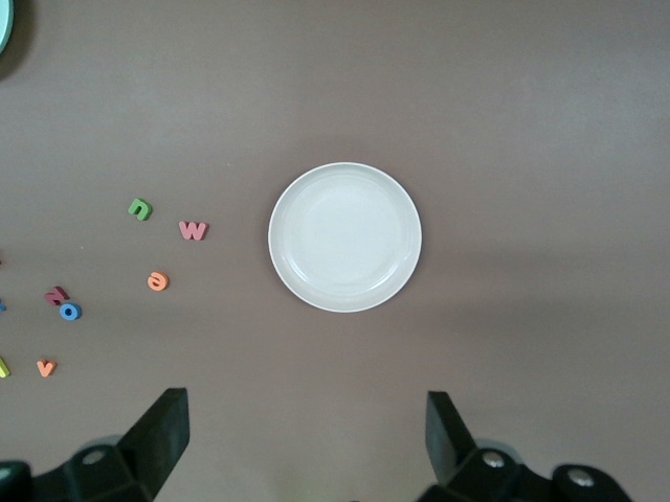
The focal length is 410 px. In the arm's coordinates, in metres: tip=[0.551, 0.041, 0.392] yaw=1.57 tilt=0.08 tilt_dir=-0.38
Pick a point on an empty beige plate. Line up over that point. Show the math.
Empty beige plate: pixel (345, 237)
Spot straight below the gripper: (335, 242)
Offset right in the picture ≈ 0.014 m
Offset up in the picture ≈ 0.006 m
Picture right, in the arm's axes = (cos(yaw), sin(yaw)) = (cos(1.57), sin(1.57)) = (0.001, 1.000)
Picture up, in the arm's axes = (-sin(yaw), cos(yaw)) = (-1.000, 0.001)
Move = offset right × picture right + offset up × picture up = 0.014 × (0.001, 1.000) + 0.006 × (-1.000, 0.001) = (-0.006, 0.014) m
New position = tip + move = (0.551, 0.041) + (-0.006, 0.014) = (0.545, 0.055) m
Distance to move = √((-0.006)² + 0.014²) = 0.015 m
Lined up to begin with (within 0.02 m)? 0.015 < 0.02, so yes
